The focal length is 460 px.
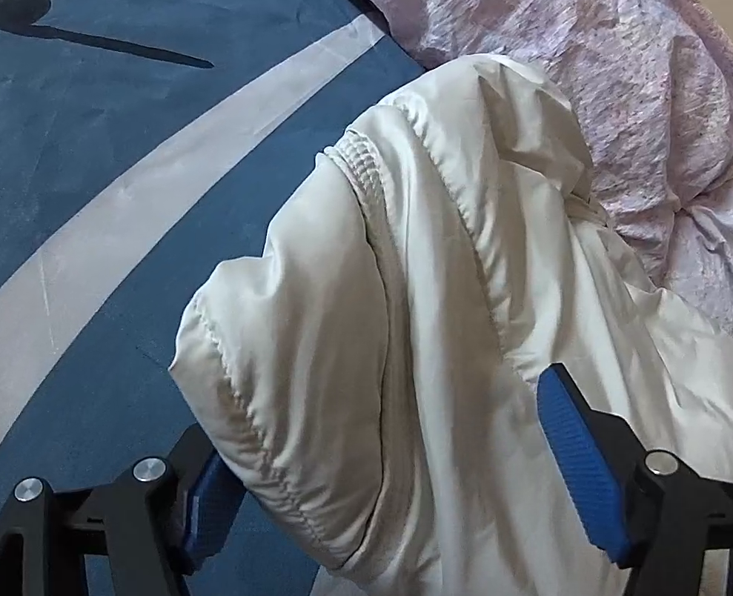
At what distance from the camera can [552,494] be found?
11.4 centimetres

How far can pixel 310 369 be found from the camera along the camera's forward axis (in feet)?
0.291

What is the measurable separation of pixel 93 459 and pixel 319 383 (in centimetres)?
7.5

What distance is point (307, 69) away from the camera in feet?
0.835

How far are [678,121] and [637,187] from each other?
0.101 m

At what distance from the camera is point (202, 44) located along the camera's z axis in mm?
201

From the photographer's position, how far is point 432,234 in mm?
113

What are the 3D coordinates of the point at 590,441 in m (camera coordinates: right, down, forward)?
(0.045, 0.031, 0.083)

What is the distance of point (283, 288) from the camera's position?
88mm

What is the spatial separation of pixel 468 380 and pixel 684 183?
1.602 feet

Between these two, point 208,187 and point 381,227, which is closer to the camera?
point 381,227

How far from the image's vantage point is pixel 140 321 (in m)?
0.134

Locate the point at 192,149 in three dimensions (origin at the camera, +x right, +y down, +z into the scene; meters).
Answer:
(-0.074, -0.060, 0.174)

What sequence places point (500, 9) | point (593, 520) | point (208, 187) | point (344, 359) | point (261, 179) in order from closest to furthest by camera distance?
point (593, 520) → point (344, 359) → point (208, 187) → point (261, 179) → point (500, 9)

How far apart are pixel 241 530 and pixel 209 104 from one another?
0.175m

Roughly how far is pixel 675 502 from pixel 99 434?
138 millimetres

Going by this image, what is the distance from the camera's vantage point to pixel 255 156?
0.645 ft

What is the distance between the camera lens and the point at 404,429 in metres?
0.108

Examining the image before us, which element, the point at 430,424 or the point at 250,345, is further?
the point at 430,424

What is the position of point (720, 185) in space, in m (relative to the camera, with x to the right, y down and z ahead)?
(0.457, -0.137, 0.451)

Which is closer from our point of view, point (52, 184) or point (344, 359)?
point (344, 359)

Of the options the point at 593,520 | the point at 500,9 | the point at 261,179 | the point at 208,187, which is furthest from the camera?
the point at 500,9

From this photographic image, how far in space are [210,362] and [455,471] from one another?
64 millimetres
